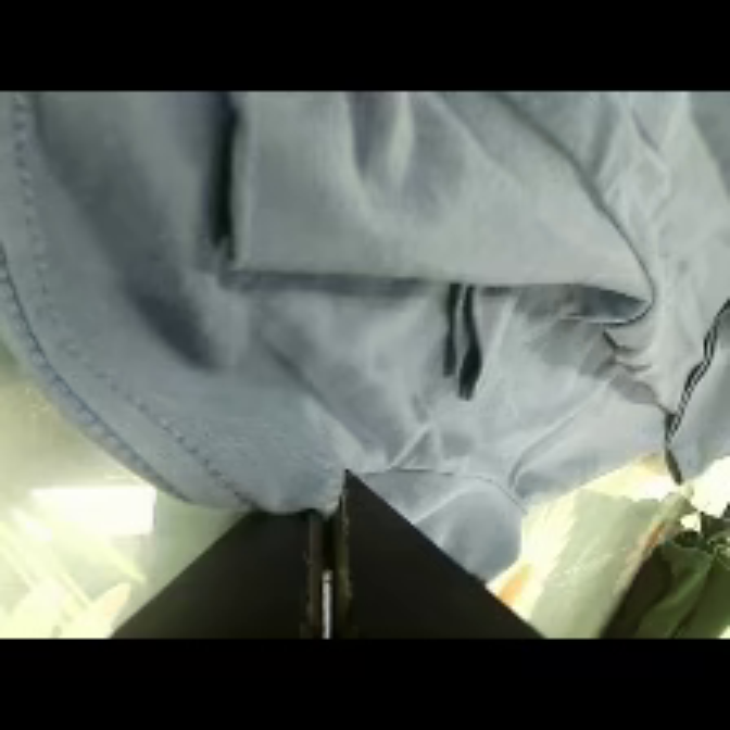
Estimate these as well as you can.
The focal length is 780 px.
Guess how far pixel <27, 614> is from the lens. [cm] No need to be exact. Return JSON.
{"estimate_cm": 17}
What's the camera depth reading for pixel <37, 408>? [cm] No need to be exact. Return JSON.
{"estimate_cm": 14}
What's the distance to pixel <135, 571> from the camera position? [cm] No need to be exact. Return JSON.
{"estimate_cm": 19}
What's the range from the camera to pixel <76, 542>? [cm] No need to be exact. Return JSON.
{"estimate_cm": 17}
